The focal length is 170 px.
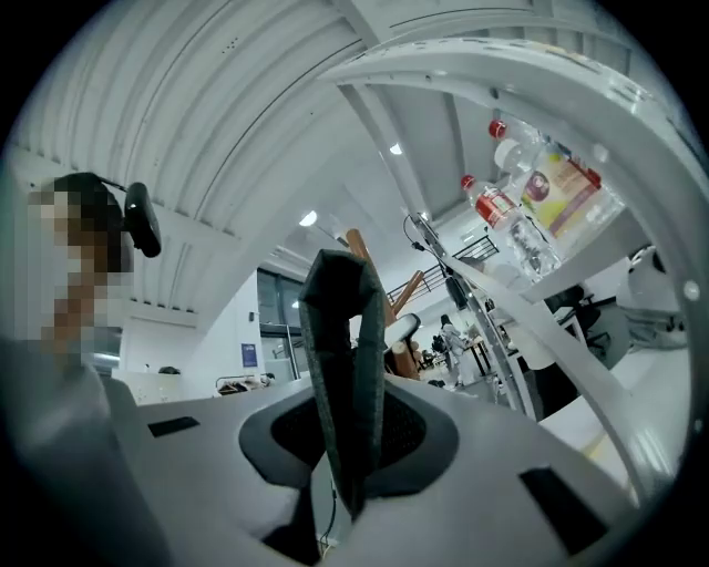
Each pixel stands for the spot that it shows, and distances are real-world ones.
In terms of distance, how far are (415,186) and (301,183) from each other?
1.062 meters

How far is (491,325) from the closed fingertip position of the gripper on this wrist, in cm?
54.2

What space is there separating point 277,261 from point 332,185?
3.787 metres

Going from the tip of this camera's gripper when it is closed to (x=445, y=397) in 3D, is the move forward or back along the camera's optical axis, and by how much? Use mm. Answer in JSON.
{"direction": "back", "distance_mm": 43}

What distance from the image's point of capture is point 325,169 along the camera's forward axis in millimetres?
1099

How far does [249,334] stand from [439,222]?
350.5cm

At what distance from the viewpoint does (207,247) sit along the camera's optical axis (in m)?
1.321

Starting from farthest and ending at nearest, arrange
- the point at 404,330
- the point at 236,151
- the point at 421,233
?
the point at 236,151 > the point at 421,233 > the point at 404,330

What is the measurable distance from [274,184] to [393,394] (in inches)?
60.03

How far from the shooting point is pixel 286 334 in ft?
13.104

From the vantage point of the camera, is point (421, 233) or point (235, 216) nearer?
point (421, 233)

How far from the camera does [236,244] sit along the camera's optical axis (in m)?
1.395

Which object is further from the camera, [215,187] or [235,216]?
[235,216]

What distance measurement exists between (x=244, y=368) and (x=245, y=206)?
2650mm

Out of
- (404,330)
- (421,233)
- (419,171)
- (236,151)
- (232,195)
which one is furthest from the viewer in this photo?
(232,195)

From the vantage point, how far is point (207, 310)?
182.6cm

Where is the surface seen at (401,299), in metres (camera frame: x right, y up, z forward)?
(0.085, -0.024, 0.298)

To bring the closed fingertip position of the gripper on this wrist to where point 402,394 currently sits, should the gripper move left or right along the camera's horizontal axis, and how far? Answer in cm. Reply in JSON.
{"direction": "right", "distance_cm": 2.9}

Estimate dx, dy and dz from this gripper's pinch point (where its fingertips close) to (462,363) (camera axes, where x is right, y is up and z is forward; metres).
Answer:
(2.415, -1.677, 3.070)

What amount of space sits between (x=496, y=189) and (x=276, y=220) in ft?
4.793

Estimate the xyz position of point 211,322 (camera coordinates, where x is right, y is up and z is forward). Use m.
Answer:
(-2.134, -0.536, 1.999)

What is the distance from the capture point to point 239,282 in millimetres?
1656

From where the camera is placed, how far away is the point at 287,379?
3355mm

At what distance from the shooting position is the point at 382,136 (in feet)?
1.094

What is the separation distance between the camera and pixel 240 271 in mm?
1559

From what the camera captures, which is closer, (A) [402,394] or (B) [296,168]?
(A) [402,394]

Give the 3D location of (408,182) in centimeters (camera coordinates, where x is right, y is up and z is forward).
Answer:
(16.9, 33.2, 46.7)
